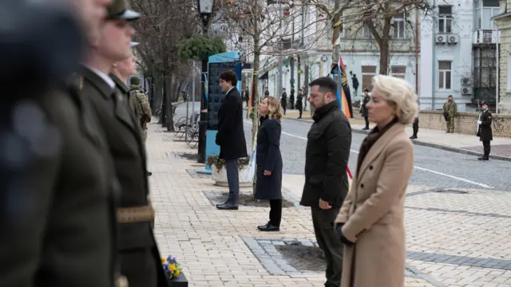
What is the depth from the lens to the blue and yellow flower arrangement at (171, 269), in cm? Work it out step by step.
Edges: (167, 256), (176, 277)
Real size parallel to the image plane ~ 14.6 cm
Size in the image = sqrt((176 - 167)**2 + (277 - 256)**2) = 23 px
Focal length ~ 810 px
Depth = focal length * real size / size in the image = 810 * 14.6 / 23 = 514.2 cm
